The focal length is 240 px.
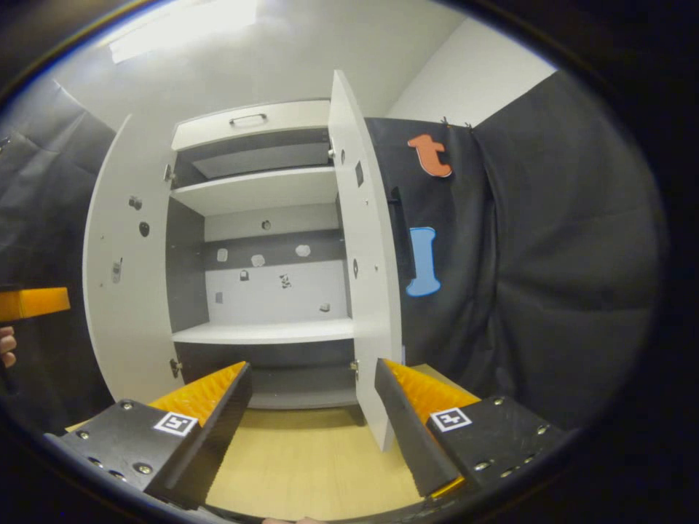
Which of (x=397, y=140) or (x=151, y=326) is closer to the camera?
(x=151, y=326)

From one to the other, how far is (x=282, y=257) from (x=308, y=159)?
404 mm

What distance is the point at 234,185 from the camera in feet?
1.766

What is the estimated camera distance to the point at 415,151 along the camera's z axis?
3.160ft

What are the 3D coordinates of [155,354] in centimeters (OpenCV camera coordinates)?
(-43.7, 24.7, 35.8)

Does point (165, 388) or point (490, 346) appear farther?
point (490, 346)

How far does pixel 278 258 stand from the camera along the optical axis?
2.471 ft

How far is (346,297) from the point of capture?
74.3cm

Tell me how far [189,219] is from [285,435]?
80.8 cm

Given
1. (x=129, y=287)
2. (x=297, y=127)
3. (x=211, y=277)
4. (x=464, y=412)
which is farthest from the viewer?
(x=211, y=277)

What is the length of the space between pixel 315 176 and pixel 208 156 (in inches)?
15.00

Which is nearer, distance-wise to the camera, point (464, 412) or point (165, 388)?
point (464, 412)

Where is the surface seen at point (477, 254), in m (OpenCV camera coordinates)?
(0.573, -0.041, 0.931)

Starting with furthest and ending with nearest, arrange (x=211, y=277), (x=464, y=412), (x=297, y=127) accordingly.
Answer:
1. (x=211, y=277)
2. (x=297, y=127)
3. (x=464, y=412)

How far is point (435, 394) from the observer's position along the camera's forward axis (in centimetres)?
9.6

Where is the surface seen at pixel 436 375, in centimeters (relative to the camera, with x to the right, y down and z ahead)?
(39.2, 53.4, 84.1)

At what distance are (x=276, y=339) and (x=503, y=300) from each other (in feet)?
3.221

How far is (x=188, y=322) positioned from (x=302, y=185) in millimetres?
573

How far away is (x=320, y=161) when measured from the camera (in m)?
0.769

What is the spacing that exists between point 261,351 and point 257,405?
0.944 feet

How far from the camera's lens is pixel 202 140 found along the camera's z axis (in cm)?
50.2

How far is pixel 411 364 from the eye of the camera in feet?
3.141

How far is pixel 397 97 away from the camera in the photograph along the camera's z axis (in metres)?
1.996
